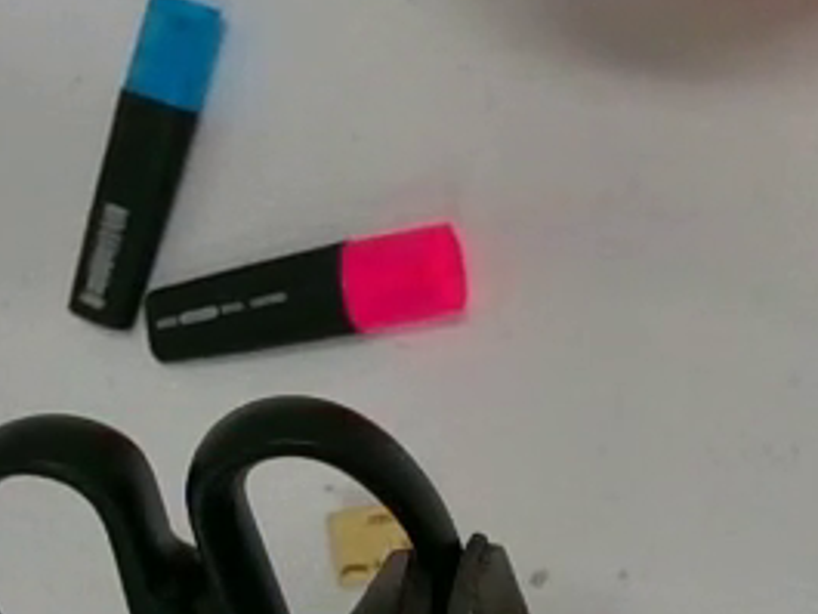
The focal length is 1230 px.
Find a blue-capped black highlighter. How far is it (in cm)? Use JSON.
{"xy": [171, 69], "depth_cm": 37.0}
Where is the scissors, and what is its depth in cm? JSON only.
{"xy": [186, 590], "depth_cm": 14.7}
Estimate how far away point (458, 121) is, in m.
0.351
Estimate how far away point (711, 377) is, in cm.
32.5
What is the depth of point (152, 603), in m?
0.145
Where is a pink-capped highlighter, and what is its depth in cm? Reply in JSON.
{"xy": [362, 285], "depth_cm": 34.4}
